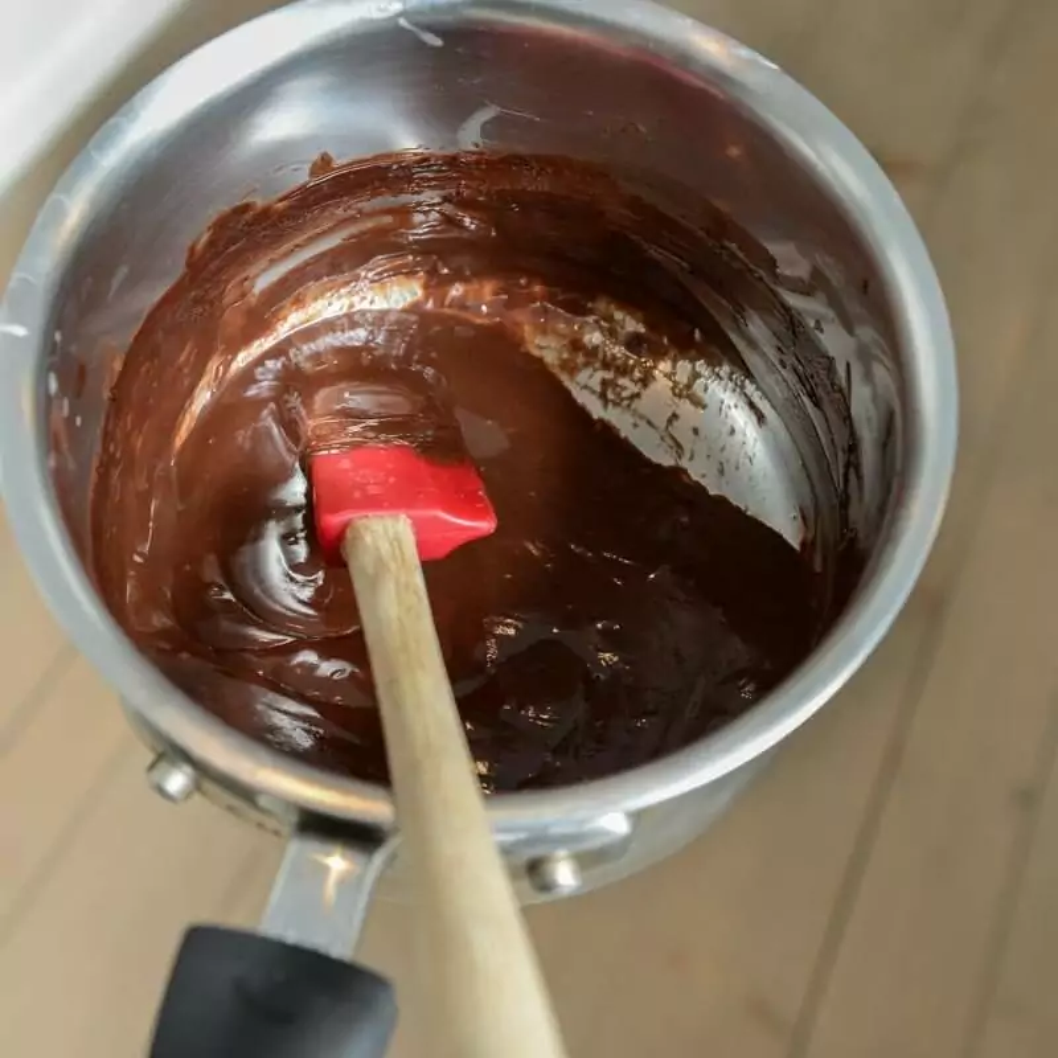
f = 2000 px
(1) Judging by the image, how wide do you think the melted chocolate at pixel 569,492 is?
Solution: 153 millimetres
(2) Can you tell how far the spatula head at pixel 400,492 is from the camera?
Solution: 381 millimetres
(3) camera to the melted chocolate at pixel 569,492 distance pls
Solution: 418 millimetres
